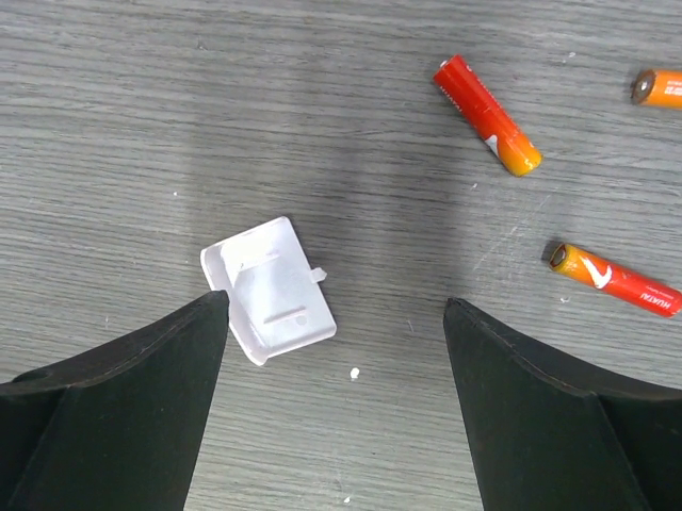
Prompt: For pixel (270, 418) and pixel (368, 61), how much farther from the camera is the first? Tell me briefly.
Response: It's 37 mm deeper.

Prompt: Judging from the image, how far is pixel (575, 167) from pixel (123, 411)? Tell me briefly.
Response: Best guess: 146 mm.

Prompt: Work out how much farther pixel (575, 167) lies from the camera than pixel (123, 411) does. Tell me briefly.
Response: About 59 mm.

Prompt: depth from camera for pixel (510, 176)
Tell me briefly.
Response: Roughly 140 mm.

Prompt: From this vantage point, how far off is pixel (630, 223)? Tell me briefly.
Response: Looks like 141 mm.

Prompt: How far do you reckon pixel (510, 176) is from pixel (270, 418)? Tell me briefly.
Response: That's roughly 133 mm.

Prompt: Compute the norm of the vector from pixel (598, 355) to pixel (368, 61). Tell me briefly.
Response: 134 mm or so.

